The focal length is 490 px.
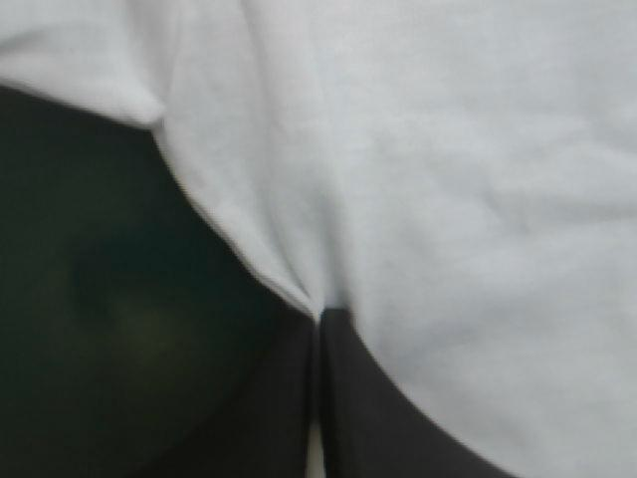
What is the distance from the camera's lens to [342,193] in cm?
11.3

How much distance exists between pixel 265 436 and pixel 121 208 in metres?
0.066

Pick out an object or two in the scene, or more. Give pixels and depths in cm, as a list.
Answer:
- T-shirt [448,149]: 11.5 cm

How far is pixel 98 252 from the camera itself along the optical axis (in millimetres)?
114

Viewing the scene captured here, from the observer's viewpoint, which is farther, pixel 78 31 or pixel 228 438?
pixel 78 31

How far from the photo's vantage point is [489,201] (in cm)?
11.7

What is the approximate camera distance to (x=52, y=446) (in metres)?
0.122

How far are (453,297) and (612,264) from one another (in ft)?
0.134

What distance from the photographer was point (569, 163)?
0.384ft

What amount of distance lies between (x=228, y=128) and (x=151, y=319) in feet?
0.161

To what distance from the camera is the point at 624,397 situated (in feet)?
0.418

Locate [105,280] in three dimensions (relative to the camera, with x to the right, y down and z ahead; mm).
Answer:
(-49, 15, 115)

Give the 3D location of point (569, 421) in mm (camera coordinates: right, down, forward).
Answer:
(66, 54, 129)

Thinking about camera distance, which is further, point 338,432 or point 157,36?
point 157,36

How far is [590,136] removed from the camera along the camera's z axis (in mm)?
117

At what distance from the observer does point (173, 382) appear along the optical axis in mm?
122

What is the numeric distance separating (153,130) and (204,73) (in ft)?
0.056

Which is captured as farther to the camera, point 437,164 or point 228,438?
point 437,164
